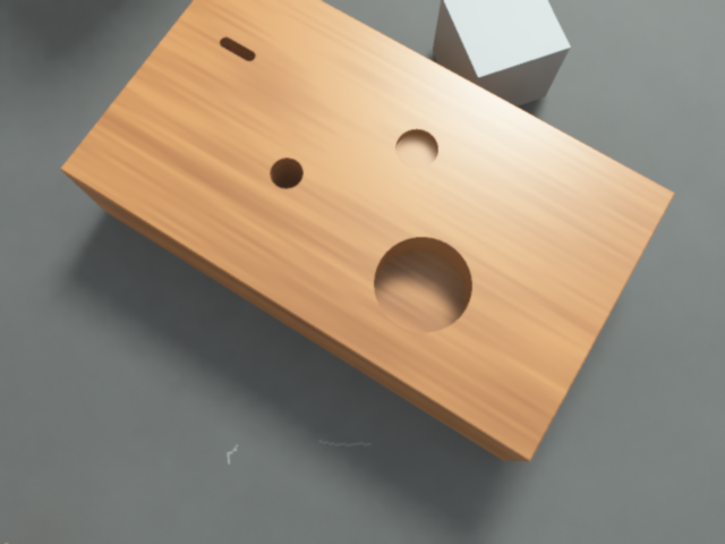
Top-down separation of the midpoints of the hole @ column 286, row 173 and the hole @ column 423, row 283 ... 65 millimeters
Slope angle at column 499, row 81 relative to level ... 90 degrees
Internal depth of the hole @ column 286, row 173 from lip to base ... 24 millimeters
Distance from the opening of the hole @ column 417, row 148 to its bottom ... 5 millimeters
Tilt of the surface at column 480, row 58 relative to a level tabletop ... 0 degrees
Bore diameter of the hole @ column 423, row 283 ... 35 millimeters
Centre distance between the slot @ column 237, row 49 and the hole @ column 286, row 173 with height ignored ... 55 millimeters
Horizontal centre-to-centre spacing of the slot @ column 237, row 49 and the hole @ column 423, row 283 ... 116 millimeters
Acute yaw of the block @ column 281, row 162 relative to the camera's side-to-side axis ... 32 degrees
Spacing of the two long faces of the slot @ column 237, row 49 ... 5 millimeters
